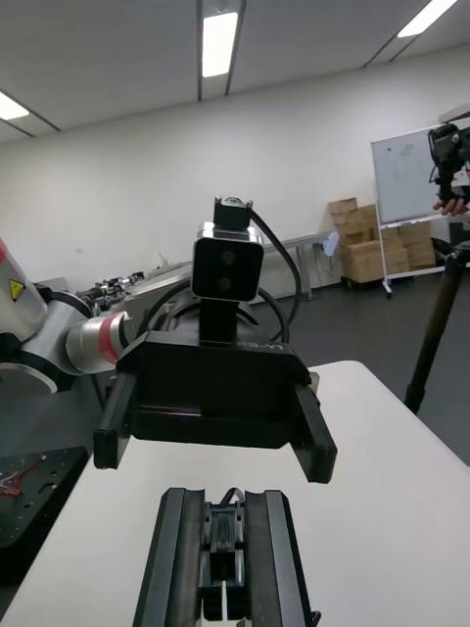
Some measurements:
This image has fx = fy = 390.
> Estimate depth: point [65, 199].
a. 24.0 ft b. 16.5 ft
b. 16.5 ft
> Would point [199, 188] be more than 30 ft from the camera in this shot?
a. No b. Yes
a. No
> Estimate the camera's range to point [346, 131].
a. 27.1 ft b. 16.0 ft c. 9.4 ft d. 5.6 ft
b. 16.0 ft
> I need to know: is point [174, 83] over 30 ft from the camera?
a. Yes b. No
b. No
